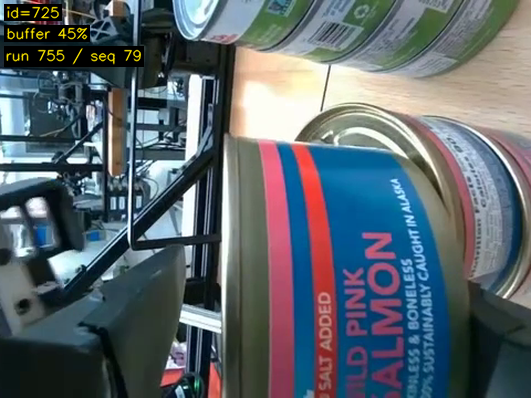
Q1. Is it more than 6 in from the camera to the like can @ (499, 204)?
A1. No.

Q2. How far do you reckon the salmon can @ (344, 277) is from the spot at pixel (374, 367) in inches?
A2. 0.6

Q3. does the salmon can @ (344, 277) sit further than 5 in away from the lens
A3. No.

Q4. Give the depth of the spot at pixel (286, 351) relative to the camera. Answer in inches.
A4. 2.5

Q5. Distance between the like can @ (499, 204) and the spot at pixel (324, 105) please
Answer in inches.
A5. 9.5

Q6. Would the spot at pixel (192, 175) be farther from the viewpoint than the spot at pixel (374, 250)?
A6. Yes.

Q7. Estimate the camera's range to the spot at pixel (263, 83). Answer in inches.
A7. 17.1

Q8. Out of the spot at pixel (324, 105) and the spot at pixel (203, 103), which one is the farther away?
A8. spot at pixel (203, 103)

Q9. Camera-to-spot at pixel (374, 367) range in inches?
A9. 2.5

